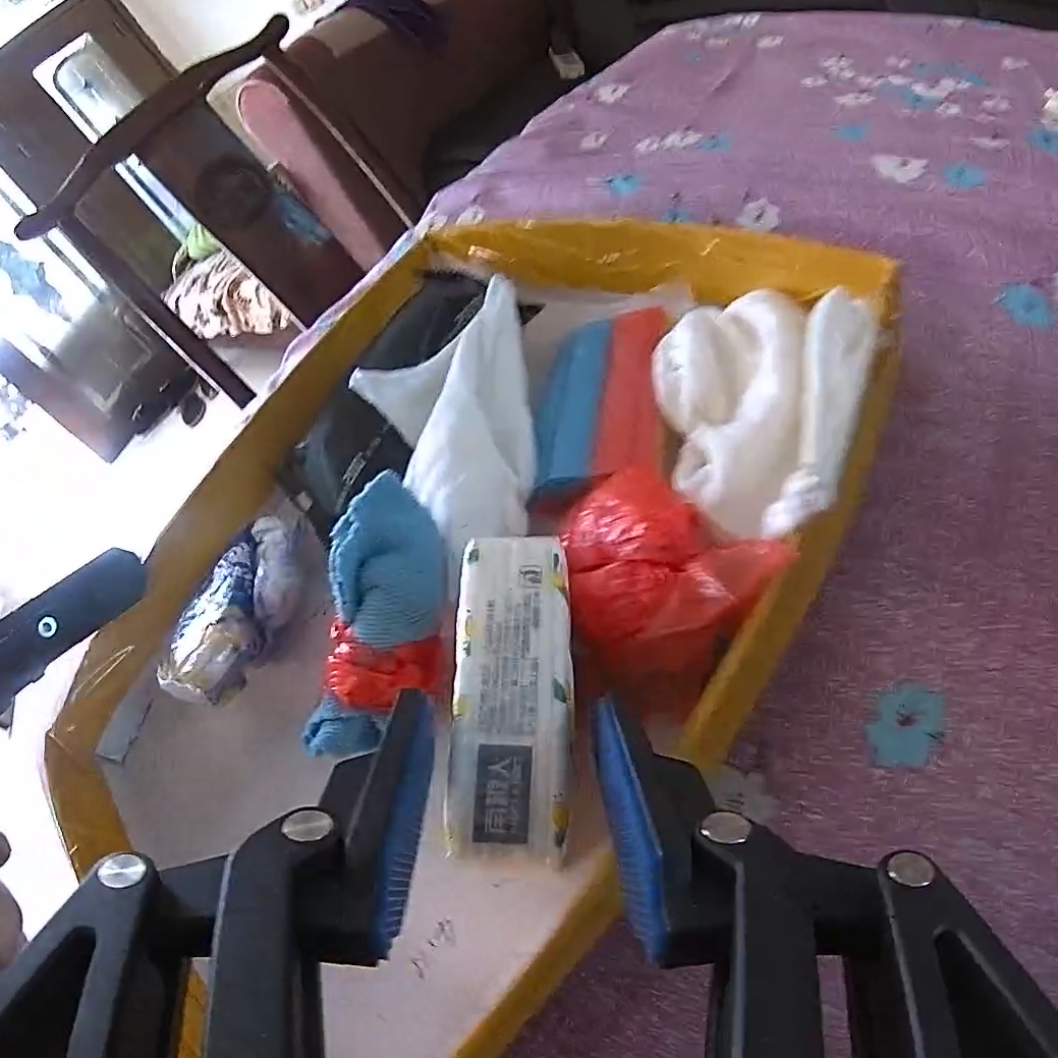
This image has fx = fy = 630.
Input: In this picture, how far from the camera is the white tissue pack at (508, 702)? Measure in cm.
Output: 11.8 centimetres.
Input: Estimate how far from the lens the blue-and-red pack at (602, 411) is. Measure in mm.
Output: 201 millimetres.
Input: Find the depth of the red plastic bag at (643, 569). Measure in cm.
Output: 14.7 centimetres.
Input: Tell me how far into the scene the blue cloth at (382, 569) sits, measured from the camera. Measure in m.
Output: 0.171 metres.
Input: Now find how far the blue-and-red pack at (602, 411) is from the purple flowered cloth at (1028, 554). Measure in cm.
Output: 14.3 centimetres.
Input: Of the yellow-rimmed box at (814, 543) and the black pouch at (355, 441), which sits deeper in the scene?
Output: The black pouch.
